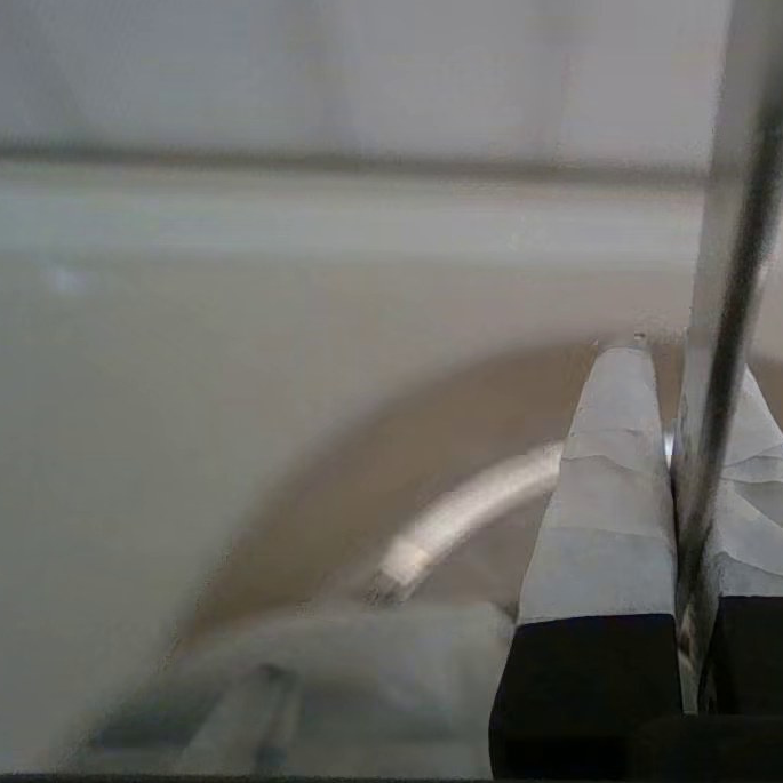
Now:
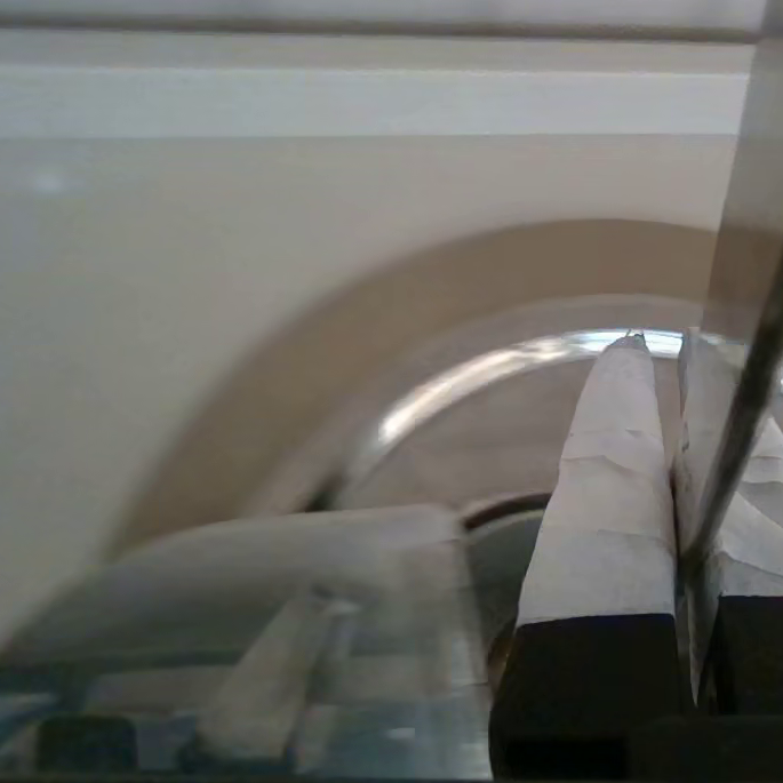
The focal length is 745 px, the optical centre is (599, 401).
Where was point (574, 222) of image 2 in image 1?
[606, 345]
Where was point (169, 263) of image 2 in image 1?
[228, 378]
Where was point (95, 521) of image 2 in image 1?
[146, 630]
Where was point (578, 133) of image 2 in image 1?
[608, 263]
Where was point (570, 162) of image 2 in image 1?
[601, 290]
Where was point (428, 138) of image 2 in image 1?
[470, 266]
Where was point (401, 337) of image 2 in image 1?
[445, 452]
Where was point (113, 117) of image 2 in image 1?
[183, 242]
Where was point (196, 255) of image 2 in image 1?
[253, 371]
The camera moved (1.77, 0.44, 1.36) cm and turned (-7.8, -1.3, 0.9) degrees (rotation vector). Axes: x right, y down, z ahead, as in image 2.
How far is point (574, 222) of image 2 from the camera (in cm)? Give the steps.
In image 1: (606, 345)
Lens distortion: small
Without the rotation = (606, 345) rotated by (7.8, 1.3, -0.9) degrees = (622, 241)
Disparity in x = 622 - 574 = 48 px
Pixels from centre = 622 - 599 = 23 px
Depth = (focal length × move right - pixels from centre × move ahead) / disparity = (745 × 1.77 - 23 × 1.36) / 48 = (1318.65 - 31.28) / 48 = 1287.37 / 48 = 26.8 cm
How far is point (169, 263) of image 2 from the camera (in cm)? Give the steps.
In image 1: (228, 378)
Lens distortion: small
Without the rotation = (228, 378) rotated by (7.8, 1.3, -0.9) degrees = (243, 282)
Disparity in x = 243 - 169 = 74 px
Pixels from centre = 243 - 599 = -356 px
Depth = (focal length × move right - pixels from centre × move ahead) / disparity = (745 × 1.77 - (-356) × 1.36) / 74 = (1318.65 - (-484.16)) / 74 = 1802.81 / 74 = 24.4 cm
